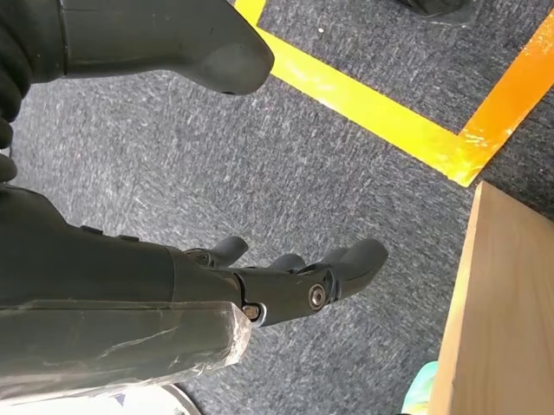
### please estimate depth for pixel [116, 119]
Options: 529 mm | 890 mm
890 mm

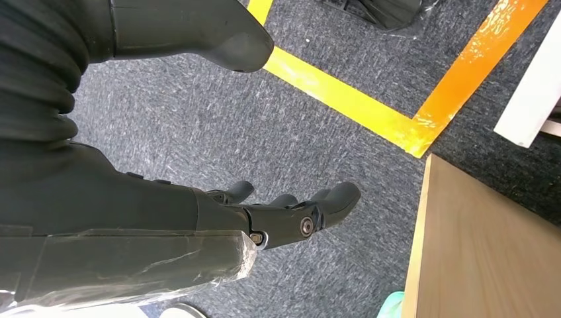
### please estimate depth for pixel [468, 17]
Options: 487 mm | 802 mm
487 mm

